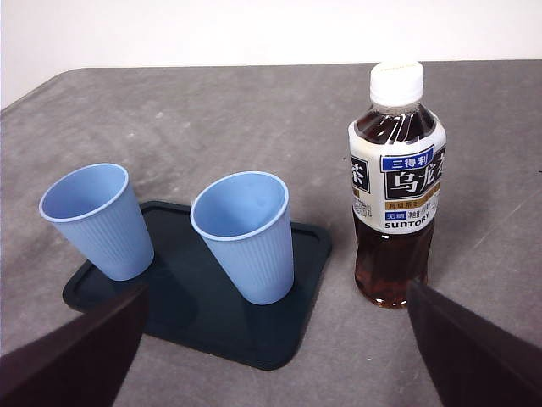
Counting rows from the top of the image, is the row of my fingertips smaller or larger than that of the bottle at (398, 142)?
The row number is larger for the fingertips.

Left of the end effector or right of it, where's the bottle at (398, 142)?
Right.

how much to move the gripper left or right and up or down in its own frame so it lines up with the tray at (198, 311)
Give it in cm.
The in-plane displacement from the gripper axis to the tray at (198, 311) amounts to 7.7 centimetres to the left and 15.9 centimetres down.

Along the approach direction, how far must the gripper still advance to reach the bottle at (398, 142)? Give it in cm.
Around 12.3 centimetres to go.

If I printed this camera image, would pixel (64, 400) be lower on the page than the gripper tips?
Yes.

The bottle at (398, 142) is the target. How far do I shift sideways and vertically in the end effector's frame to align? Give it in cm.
The gripper should go 7.2 centimetres to the right and 2.3 centimetres up.

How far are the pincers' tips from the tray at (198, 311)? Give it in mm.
268 millimetres in a straight line.

